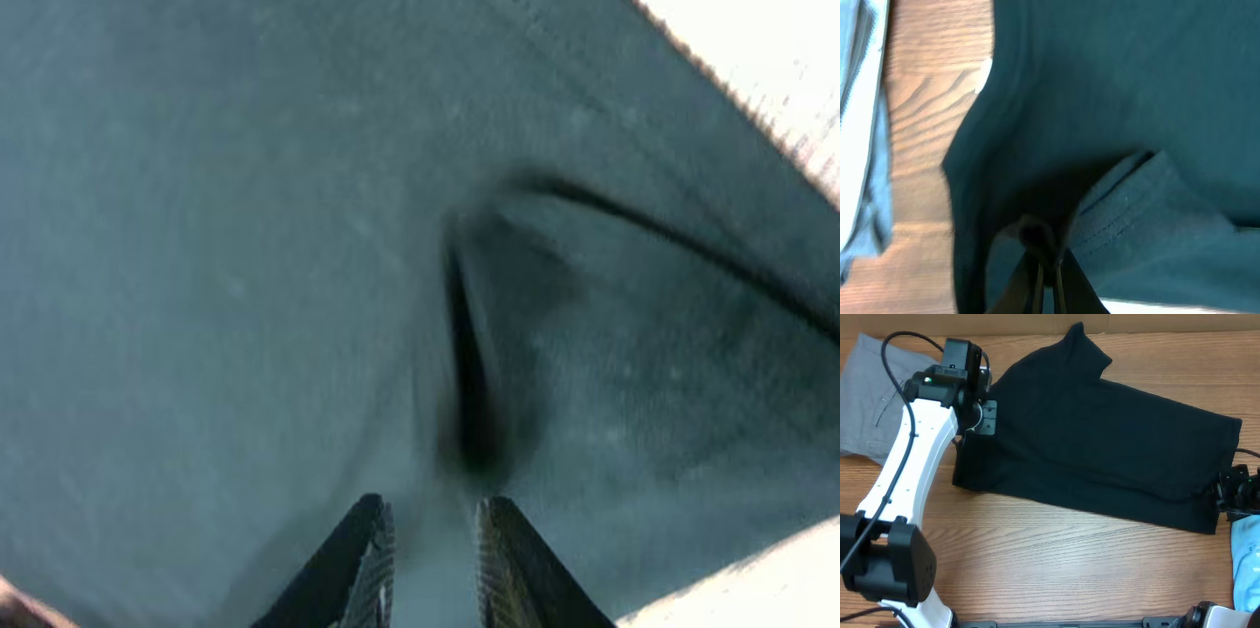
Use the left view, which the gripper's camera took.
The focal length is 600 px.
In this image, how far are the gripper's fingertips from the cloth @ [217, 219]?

The fingertips are 5.0 inches from the cloth @ [217, 219].

